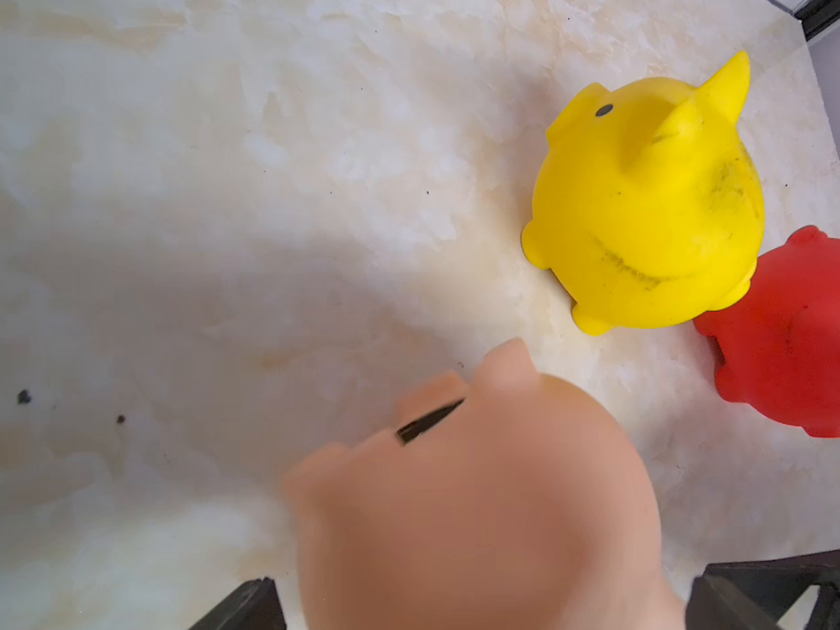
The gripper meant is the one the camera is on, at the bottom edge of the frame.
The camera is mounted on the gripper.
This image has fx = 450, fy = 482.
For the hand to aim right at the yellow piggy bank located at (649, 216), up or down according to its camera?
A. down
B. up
B. up
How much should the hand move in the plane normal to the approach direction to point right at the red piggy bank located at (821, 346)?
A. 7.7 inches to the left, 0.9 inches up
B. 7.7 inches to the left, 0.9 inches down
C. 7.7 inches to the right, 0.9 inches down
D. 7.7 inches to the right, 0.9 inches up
C. 7.7 inches to the right, 0.9 inches down
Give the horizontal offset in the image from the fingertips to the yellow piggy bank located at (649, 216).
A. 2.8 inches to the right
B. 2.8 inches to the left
A. 2.8 inches to the right
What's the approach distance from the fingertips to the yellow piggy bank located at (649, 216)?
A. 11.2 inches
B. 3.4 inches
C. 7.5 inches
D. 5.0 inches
D. 5.0 inches
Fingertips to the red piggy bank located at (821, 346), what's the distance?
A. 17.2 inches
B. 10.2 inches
B. 10.2 inches
